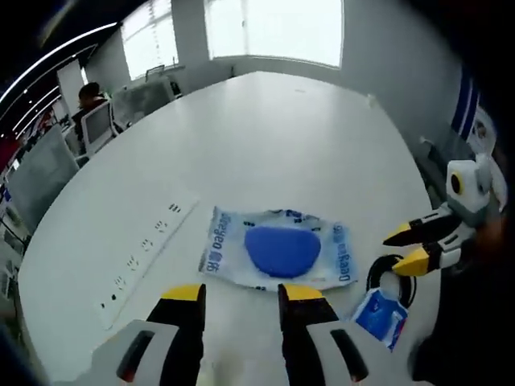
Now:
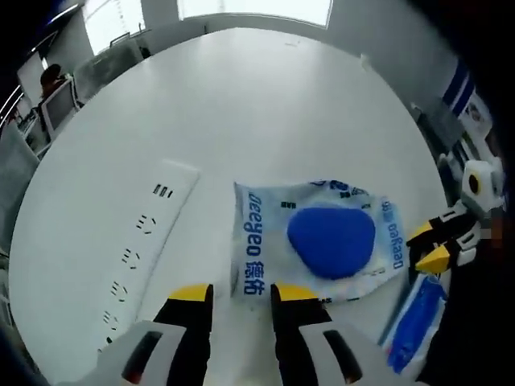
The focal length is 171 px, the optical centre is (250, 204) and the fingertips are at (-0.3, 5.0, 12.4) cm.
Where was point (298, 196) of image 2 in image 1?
[258, 219]
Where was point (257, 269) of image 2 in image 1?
[217, 266]
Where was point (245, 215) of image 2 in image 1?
[215, 226]
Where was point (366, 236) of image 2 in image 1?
[310, 251]
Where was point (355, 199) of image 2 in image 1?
[306, 223]
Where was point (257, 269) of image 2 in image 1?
[217, 267]
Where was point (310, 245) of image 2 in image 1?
[260, 251]
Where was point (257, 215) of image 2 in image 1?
[223, 226]
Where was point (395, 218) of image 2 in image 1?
[346, 239]
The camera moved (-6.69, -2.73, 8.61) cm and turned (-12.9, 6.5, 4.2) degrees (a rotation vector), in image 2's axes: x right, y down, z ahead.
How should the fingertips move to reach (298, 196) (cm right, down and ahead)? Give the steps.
Same point in image 1: (258, 219)
Lens distortion: small
With the camera's turn undone = (258, 219) rotated by (12.9, -6.5, -4.2) degrees = (238, 180)
Shift in x = 238 - 298 = -60 px
Pixels from centre = 238 - 250 = -12 px
Depth = (focal length × move right - pixels from centre × move ahead) / shift = (171 × (-6.69) - (-12) × 8.61) / (-60) = (-1143.99 - (-103.32)) / (-60) = -1040.67 / (-60) = 17.3 cm
Right of the camera = (x - centre x) × depth / focal length = (298 - 250) × 17.3 / 171 = 4.9 cm
Down from the camera = (y - centre y) × depth / focal length = (196 - 204) × 17.3 / 171 = -0.8 cm
From the fingertips = (right, down, depth) - fingertips = (4.9, -0.8, 17.3) - (-0.3, 5.0, 12.4) = (5.2, -5.8, 4.9) cm
Is that point where the fingertips would close? no
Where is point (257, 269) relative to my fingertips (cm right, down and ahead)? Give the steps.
Same point in image 1: (217, 266)
Lens distortion: small
With the camera's turn undone = (217, 266) rotated by (12.9, -6.5, -4.2) degrees = (202, 229)
Shift in x = 202 - 257 = -55 px
Pixels from centre = 202 - 250 = -48 px
Depth = (focal length × move right - pixels from centre × move ahead) / shift = (171 × (-6.69) - (-48) × 8.61) / (-55) = (-1143.99 - (-413.28)) / (-55) = -730.71 / (-55) = 13.3 cm
Right of the camera ≈ 0.6 cm
Down from the camera ≈ 5.3 cm
From the fingertips = (right, down, depth) - fingertips = (0.6, 5.3, 13.3) - (-0.3, 5.0, 12.4) = (0.9, 0.3, 0.9) cm
Is that point where the fingertips would close? maybe
